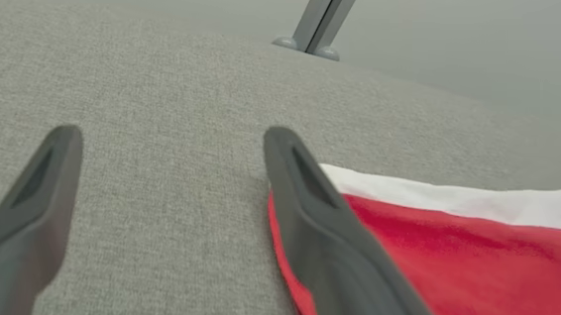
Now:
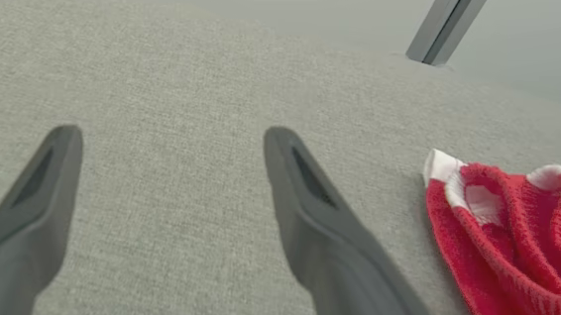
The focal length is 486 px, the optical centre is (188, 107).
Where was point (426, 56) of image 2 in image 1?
[310, 43]
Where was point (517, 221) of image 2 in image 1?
hidden
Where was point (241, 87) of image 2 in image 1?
[87, 89]
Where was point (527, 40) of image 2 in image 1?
[403, 23]
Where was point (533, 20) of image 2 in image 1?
[407, 4]
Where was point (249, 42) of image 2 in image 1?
[108, 36]
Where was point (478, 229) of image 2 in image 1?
hidden
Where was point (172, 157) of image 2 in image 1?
out of view
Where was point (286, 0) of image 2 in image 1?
out of view
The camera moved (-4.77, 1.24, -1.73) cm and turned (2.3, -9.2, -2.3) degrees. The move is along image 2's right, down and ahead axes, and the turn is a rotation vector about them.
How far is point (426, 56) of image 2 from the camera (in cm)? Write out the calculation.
Same point in image 1: (310, 43)
Lens distortion: small
Without the rotation = (310, 43) rotated by (-2.3, 9.2, 2.3) degrees = (399, 67)
Shift in x = 399 - 426 = -27 px
Pixels from centre = 399 - 188 = 211 px
Depth = (focal length * move right - pixels from centre * move ahead) / shift = (486 * (-4.77) - 211 * (-1.73)) / (-27) = (-2318.22 - (-365.03)) / (-27) = -1953.19 / (-27) = 72.3 cm
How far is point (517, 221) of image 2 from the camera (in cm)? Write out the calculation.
Same point in image 1: hidden, so can't triangulate
Estimated depth: about 20.1 cm
